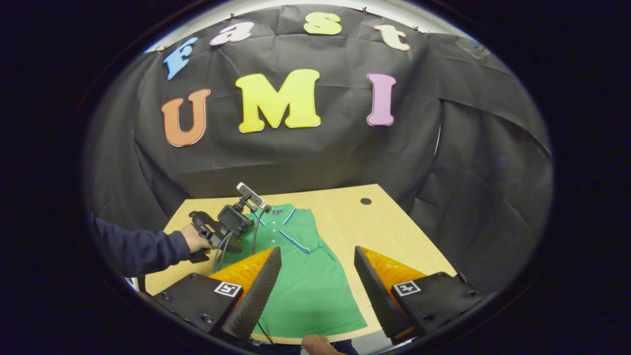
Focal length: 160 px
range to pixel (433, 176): 80.1 cm
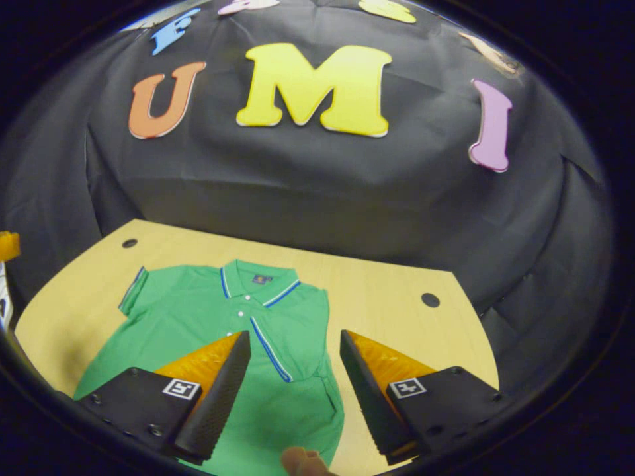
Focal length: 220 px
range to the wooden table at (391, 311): 41.4 cm
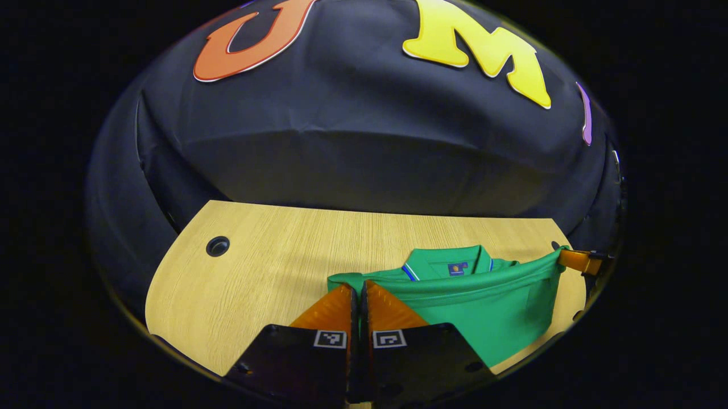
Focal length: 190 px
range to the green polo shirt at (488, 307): 18.8 cm
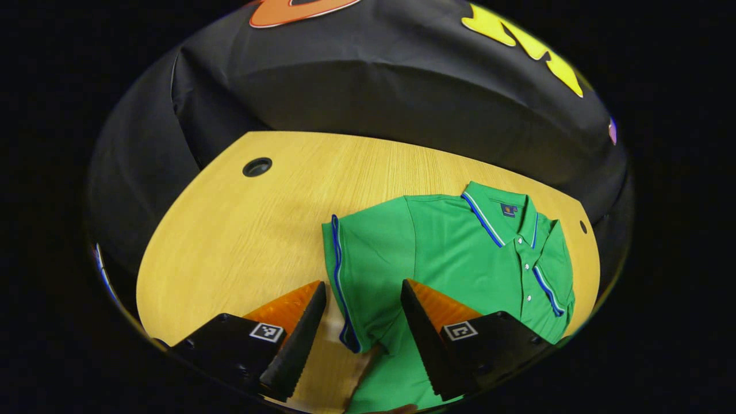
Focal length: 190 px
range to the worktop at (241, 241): 17.0 cm
